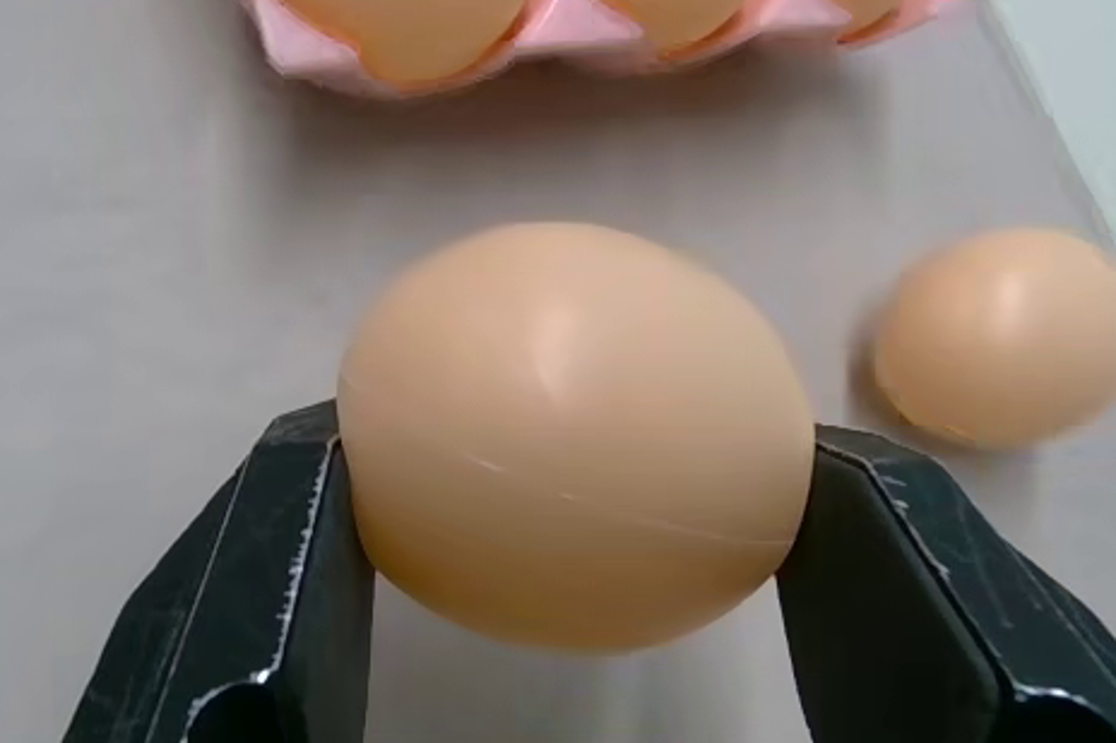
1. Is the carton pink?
Yes, the carton at the top is pink.
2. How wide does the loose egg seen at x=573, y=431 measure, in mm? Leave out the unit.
41
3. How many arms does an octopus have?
An octopus has eight arms.
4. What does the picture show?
A dark gripper holds a light brown egg above a grey surface, with another egg to the right and a pink carton holding more at the top.
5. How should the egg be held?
Hold it gently with light, even pressure so the shell doesn't crack.
